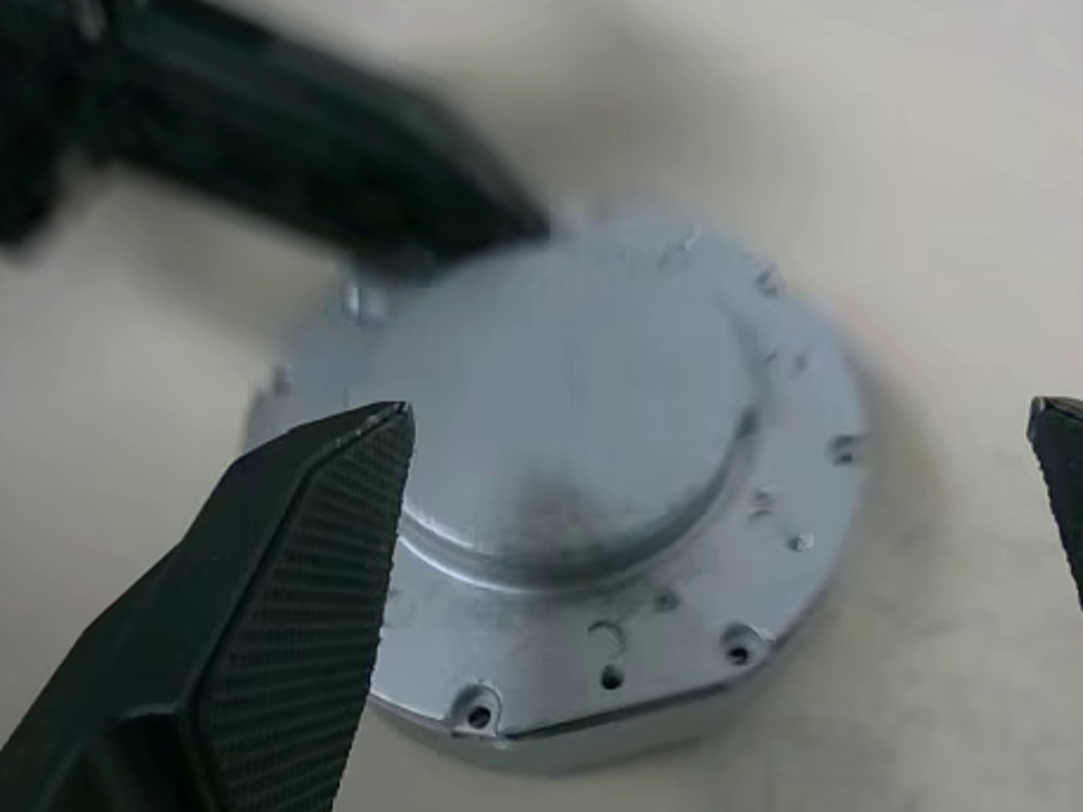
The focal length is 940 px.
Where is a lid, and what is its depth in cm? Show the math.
Location: (576, 470)
Edge pixels: (506, 252), (647, 751)
Size in the image = sqrt((647 - 506)^2 + (751 - 252)^2) = 519 px
Actual size ≈ 8.0 cm
Depth = focal length * actual size / size in the image = 940 * 8.0 / 519 = 14.5 cm
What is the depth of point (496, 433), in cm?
13.7
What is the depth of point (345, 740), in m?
0.08
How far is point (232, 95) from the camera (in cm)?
13.2
